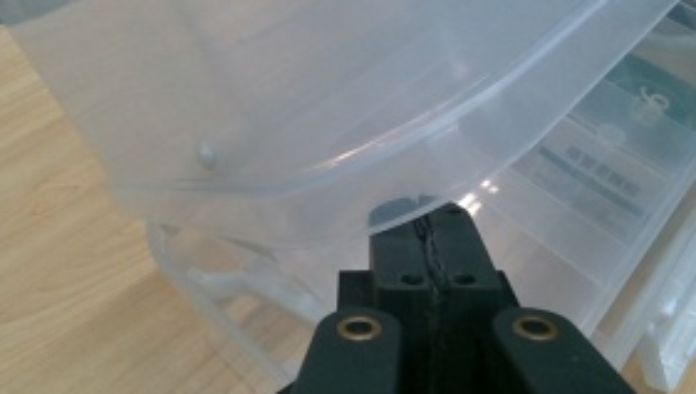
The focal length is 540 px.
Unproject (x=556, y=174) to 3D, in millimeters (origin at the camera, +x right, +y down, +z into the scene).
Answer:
(136, -14, 346)

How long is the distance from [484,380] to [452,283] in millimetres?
15

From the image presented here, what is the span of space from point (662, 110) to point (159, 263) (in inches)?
12.90

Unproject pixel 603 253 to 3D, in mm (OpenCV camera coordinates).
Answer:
(158, 35, 328)

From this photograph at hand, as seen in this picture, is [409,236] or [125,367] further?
[125,367]

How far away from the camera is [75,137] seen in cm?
37.4

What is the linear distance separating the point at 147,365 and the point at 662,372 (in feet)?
0.838

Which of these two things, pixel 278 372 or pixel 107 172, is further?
pixel 107 172

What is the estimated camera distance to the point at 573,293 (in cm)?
31.9

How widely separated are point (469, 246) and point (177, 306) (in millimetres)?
251

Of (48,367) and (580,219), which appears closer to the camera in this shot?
(48,367)

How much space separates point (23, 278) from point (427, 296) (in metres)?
0.304

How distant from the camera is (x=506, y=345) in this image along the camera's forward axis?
0.068 meters

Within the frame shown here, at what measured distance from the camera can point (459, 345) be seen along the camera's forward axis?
0.080 metres

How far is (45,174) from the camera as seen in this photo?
353 millimetres

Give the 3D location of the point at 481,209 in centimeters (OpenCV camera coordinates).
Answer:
(8.8, 0.8, 35.2)

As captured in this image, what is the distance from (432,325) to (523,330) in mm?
15

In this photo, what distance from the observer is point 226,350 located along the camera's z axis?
0.292 metres

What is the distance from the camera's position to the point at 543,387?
0.060 metres

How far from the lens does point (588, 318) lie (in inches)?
12.28

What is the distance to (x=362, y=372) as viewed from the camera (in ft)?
0.210

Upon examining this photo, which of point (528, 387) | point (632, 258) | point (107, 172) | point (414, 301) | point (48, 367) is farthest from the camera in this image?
point (107, 172)

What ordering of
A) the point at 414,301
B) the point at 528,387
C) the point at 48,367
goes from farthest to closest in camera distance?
the point at 48,367
the point at 414,301
the point at 528,387
